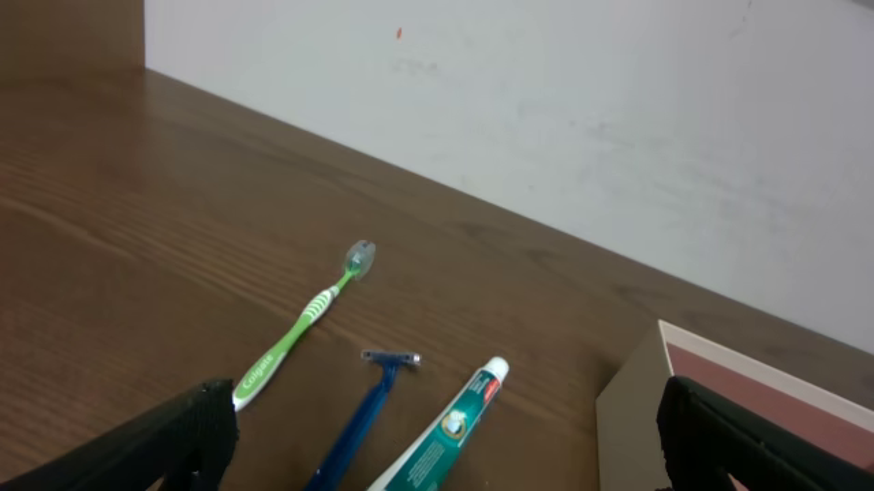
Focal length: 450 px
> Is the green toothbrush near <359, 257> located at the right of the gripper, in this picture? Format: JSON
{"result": false}
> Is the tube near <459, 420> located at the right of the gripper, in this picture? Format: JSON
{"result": true}
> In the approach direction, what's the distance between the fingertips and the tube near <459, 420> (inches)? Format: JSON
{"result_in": 5.2}
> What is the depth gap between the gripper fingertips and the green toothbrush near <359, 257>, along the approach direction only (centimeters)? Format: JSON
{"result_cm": 27.9}
